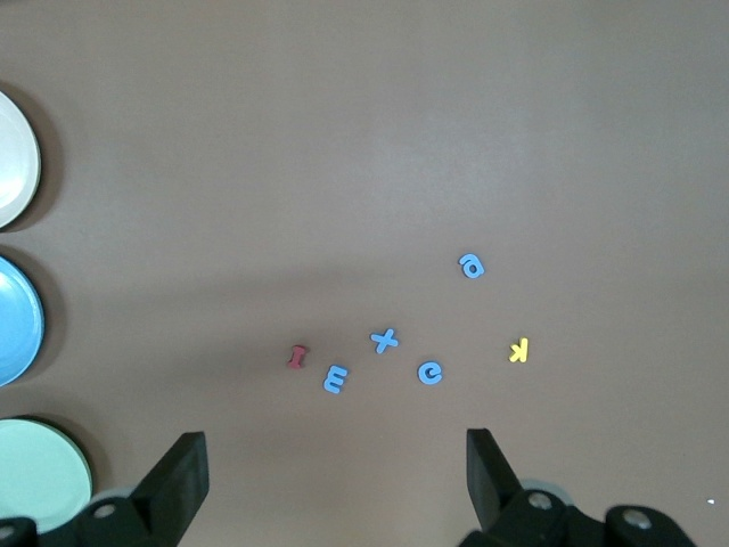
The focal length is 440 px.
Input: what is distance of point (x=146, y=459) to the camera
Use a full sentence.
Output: Seen from the camera, point (x=146, y=459) lies at a depth of 636 millimetres.
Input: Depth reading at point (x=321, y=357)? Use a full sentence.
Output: From the look of it, point (x=321, y=357) is 612 millimetres from the camera.
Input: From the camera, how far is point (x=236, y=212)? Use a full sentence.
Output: The image puts point (x=236, y=212) at a depth of 583 millimetres.
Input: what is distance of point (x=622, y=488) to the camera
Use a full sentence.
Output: Point (x=622, y=488) lies at roughly 629 millimetres from the camera.
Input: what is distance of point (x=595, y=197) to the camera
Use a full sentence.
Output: The distance between the camera and point (x=595, y=197) comes out to 570 millimetres.
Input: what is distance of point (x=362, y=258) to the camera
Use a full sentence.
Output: From the viewpoint of this photo, point (x=362, y=258) is 590 millimetres away.
